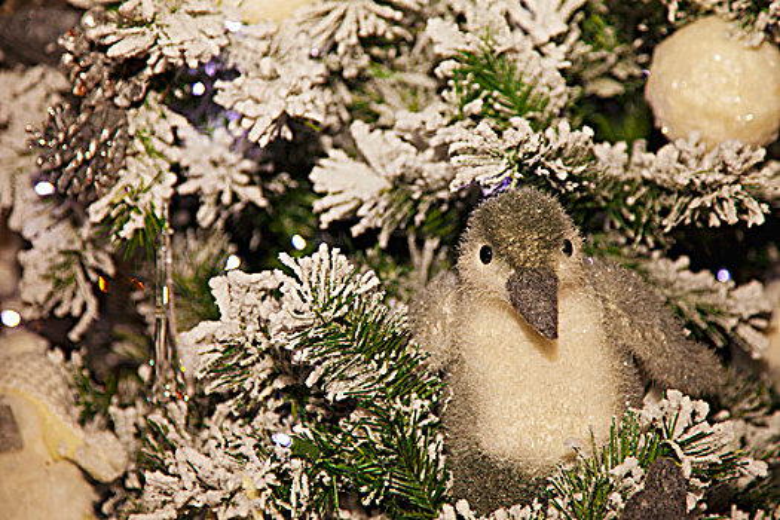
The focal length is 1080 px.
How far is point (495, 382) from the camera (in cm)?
54.1
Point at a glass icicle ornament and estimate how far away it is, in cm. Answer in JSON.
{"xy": [165, 330], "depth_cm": 60.2}
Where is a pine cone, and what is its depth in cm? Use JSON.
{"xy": [91, 112], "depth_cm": 58.9}
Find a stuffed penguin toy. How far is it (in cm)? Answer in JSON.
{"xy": [541, 346], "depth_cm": 54.0}
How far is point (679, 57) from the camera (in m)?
0.597
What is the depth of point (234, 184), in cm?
61.6
